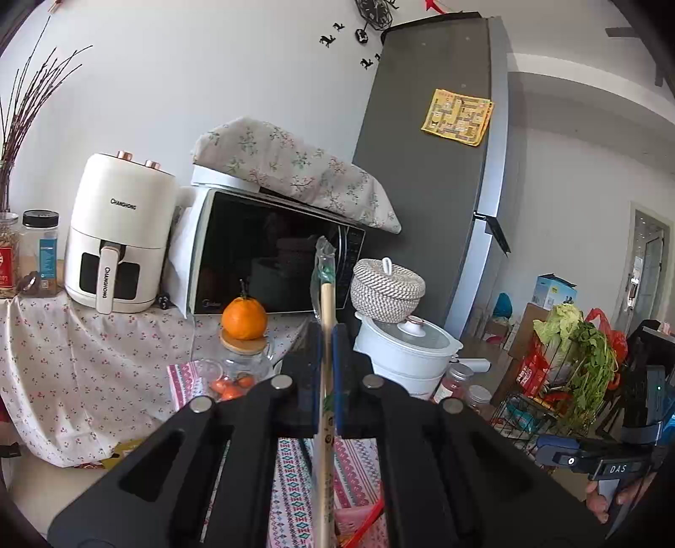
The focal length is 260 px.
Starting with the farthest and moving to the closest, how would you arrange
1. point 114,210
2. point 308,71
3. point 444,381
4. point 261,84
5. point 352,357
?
1. point 308,71
2. point 261,84
3. point 444,381
4. point 114,210
5. point 352,357

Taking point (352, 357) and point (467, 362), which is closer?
point (352, 357)

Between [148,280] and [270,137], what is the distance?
0.362 m

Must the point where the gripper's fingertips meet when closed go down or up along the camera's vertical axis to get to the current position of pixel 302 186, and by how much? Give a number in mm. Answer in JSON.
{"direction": "up", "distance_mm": 193}

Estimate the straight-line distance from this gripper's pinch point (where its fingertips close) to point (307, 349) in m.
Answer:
0.037

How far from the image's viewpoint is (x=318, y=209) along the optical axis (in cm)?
58.6

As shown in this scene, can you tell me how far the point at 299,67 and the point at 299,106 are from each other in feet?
0.552

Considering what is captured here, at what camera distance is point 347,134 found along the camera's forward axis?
3.157ft

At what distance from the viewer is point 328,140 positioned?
91.7 centimetres

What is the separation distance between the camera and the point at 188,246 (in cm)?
43.8

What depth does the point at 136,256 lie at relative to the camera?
0.383 meters

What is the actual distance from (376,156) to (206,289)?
0.778 metres

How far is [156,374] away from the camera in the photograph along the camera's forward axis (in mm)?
436

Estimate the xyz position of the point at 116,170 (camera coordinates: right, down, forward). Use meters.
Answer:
(-0.361, -0.163, 0.316)

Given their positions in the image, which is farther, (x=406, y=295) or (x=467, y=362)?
(x=467, y=362)

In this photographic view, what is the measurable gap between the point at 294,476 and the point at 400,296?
378 mm

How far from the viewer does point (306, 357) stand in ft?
0.290

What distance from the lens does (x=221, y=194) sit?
414 mm

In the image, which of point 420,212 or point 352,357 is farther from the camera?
point 420,212

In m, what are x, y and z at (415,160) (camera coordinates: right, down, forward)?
(0.306, -0.358, 0.797)

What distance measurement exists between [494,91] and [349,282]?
2.655 ft

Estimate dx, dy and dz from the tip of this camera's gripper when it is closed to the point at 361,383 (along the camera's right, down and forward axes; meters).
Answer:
(0.012, 0.003, -0.054)

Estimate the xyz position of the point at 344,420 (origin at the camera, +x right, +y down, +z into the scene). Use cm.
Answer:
(0.5, 4.4, 6.5)

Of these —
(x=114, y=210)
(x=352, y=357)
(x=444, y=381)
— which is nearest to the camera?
(x=352, y=357)

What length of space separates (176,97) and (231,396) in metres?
0.754

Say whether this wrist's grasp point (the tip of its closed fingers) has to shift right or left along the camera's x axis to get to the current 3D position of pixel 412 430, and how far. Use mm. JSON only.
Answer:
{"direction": "right", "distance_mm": 23}

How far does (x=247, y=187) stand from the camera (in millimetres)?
437
